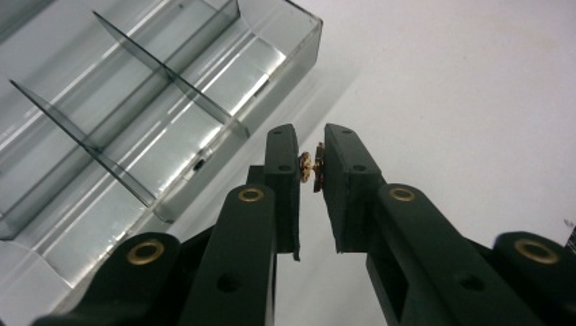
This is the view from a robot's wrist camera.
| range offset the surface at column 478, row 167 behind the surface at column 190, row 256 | 0.098 m |
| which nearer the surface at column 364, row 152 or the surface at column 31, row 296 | the surface at column 364, row 152 |
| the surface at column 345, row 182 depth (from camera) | 0.083 m |
